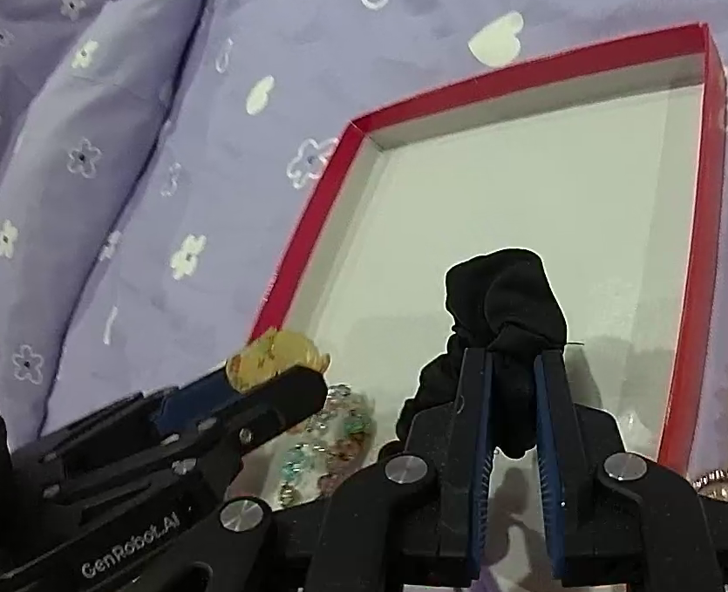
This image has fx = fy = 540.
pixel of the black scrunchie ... 506,300
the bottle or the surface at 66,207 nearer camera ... Not visible
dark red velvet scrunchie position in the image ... Not in view
